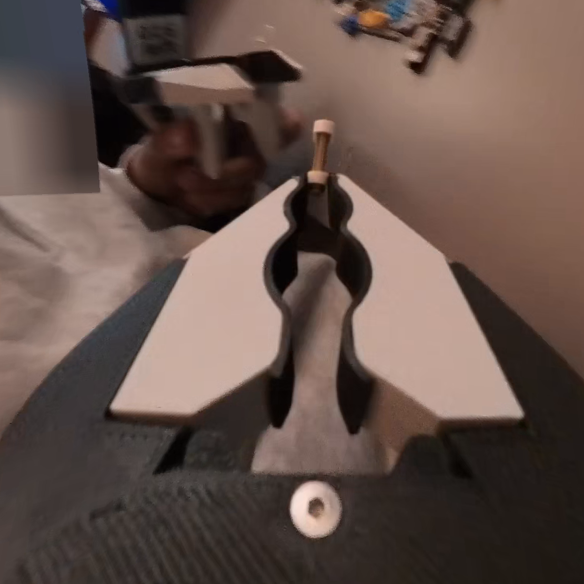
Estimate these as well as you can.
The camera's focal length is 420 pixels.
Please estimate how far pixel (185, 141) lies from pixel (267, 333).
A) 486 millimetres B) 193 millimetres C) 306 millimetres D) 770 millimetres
B)
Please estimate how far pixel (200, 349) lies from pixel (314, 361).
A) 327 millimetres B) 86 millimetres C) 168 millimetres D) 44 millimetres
C)
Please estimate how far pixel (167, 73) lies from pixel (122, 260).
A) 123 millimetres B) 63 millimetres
A)
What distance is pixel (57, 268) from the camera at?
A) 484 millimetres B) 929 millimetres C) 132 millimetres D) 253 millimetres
D)
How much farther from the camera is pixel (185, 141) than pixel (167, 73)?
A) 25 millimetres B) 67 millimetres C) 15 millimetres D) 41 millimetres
D)
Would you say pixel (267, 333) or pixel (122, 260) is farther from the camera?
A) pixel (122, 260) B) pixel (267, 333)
A)
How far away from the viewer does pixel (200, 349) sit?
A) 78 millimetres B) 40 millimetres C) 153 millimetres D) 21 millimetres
A)
